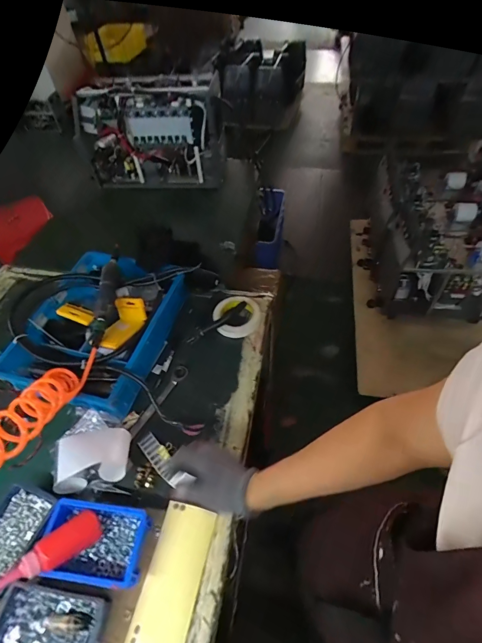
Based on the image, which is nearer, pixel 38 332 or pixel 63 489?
pixel 63 489

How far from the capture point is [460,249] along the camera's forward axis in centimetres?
142.9

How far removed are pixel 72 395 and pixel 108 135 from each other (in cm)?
98.4

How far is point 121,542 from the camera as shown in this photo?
1.749 ft

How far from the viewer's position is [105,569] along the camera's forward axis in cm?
51.1

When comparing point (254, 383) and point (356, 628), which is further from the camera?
point (254, 383)

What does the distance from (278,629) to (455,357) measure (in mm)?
1251

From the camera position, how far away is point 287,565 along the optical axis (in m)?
1.130

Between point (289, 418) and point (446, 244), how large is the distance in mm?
987

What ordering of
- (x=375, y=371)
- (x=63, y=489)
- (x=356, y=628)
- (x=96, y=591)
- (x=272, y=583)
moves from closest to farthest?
(x=356, y=628) < (x=96, y=591) < (x=63, y=489) < (x=272, y=583) < (x=375, y=371)

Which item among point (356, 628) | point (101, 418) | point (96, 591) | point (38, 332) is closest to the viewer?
point (356, 628)

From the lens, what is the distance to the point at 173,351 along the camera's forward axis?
76.5cm

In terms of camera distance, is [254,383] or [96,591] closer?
[96,591]

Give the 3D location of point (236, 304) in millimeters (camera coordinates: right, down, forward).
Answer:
(-12, -41, 811)

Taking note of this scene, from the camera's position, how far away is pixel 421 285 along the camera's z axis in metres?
1.542

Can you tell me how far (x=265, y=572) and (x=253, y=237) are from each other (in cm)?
125.1

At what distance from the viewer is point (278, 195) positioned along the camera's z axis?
6.275 ft

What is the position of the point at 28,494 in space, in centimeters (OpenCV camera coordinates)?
(-35.1, 28.5, 56.3)

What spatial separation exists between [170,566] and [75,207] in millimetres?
1078

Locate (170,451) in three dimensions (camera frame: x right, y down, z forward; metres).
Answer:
(-0.129, 0.236, 0.621)

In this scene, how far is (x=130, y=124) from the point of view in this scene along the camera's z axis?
1.100 m

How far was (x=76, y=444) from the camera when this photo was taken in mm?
598

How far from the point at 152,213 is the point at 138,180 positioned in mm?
396
